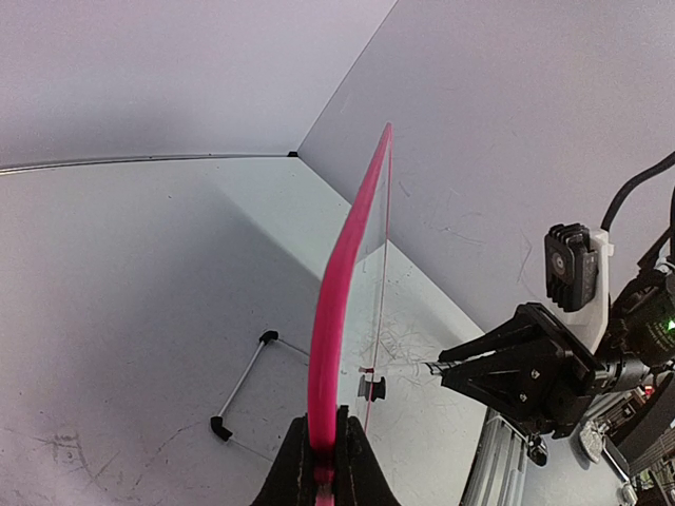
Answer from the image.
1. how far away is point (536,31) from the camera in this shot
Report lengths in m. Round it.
0.61
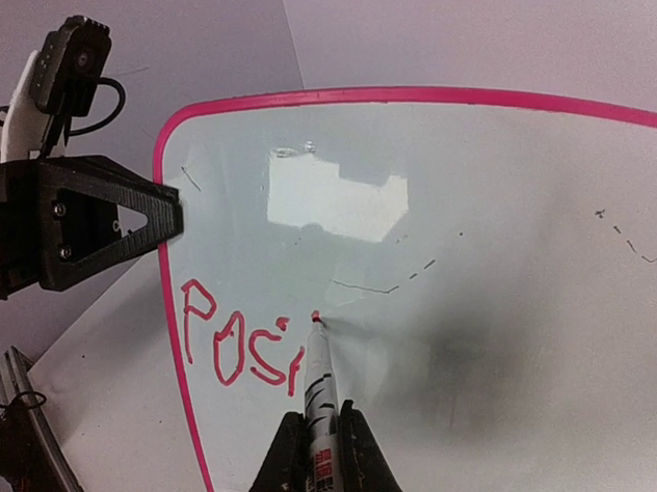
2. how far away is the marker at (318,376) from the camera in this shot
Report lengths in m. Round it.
0.10
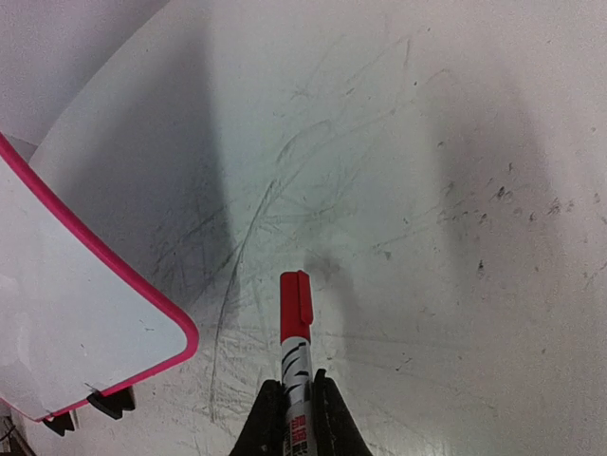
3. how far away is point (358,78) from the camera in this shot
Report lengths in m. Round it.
0.18
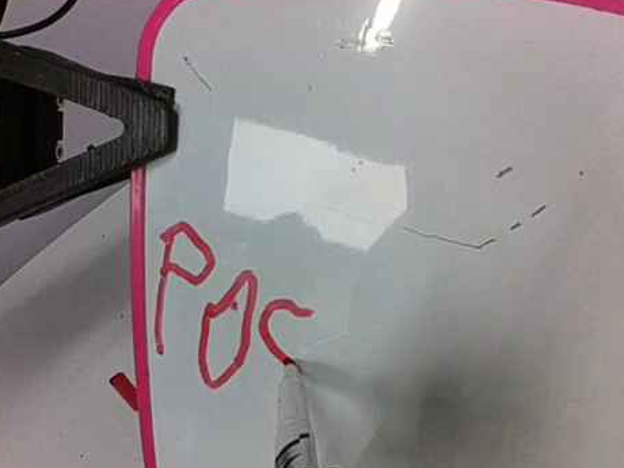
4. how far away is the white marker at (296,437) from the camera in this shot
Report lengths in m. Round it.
0.11
